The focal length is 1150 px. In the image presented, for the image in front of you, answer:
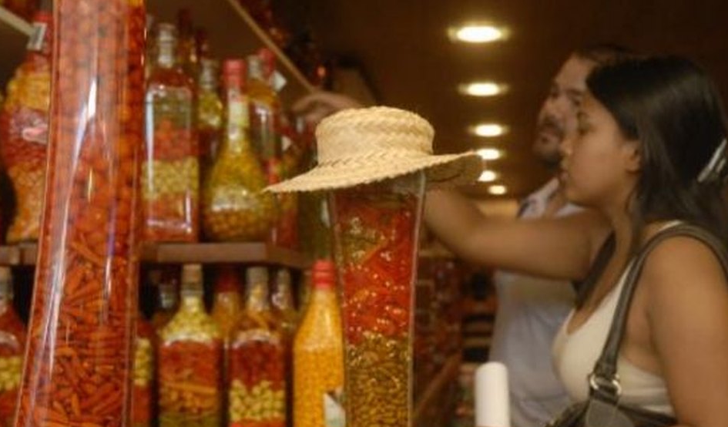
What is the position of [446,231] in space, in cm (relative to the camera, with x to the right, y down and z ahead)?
(17, 4, 239)

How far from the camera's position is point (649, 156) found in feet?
5.93

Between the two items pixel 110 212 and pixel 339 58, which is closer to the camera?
pixel 110 212

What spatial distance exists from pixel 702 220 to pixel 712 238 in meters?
0.11

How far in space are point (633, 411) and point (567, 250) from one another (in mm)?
668

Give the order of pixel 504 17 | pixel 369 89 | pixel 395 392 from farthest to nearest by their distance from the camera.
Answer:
pixel 369 89 → pixel 504 17 → pixel 395 392

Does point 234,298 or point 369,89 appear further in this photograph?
point 369,89

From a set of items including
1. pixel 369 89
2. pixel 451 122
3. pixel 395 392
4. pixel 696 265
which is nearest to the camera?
pixel 395 392

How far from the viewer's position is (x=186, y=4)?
7.41ft

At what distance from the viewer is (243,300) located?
6.18 feet

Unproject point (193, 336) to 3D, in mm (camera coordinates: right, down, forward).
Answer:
(-252, 182, 1707)

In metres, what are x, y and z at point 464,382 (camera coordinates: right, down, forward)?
(0.28, 0.46, 3.15)

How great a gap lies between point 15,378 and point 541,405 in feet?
5.01

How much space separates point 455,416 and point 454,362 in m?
1.19

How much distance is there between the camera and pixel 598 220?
2.28m

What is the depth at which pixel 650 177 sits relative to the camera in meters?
1.81

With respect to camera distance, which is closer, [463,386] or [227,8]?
[227,8]

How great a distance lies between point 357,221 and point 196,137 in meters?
0.95

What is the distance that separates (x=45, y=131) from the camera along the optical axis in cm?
164

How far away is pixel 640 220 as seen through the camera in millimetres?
1783

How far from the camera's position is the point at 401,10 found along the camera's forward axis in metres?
4.66

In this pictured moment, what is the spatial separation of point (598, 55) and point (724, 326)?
1237 mm

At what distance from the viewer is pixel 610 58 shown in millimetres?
2556
